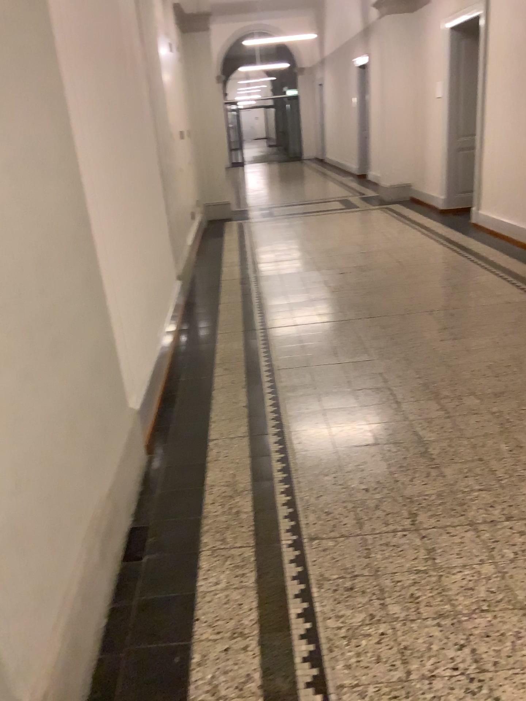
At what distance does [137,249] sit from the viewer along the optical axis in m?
3.33

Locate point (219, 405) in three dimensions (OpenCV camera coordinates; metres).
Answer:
(-0.24, 0.35, 3.23)

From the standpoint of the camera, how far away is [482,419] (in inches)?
111

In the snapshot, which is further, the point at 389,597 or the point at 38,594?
the point at 389,597

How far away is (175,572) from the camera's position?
2.03 meters

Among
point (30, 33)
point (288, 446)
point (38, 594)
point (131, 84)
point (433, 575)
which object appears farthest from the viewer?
point (131, 84)

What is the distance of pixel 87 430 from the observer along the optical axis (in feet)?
6.42

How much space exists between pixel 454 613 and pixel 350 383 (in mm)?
1685

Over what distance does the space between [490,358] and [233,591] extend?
7.35ft

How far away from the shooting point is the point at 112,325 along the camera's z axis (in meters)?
2.45

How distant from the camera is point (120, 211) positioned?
2998 millimetres

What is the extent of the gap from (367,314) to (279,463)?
6.67 ft

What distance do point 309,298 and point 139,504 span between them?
9.32ft

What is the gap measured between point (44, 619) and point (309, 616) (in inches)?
31.6

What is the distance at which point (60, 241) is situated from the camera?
1.87 m

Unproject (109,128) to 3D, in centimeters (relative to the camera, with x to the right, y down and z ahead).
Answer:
(-73, -102, 279)

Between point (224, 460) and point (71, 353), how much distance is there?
3.50 feet

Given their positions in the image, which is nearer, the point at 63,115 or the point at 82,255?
the point at 63,115

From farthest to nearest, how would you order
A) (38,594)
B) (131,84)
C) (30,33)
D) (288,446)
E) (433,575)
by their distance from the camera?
(131,84) → (288,446) → (433,575) → (30,33) → (38,594)

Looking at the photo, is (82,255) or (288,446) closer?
(82,255)

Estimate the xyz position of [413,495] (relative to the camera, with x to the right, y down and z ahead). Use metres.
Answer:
(0.61, 0.61, 2.33)

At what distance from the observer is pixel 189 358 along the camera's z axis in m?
3.93

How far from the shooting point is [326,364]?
11.9 feet
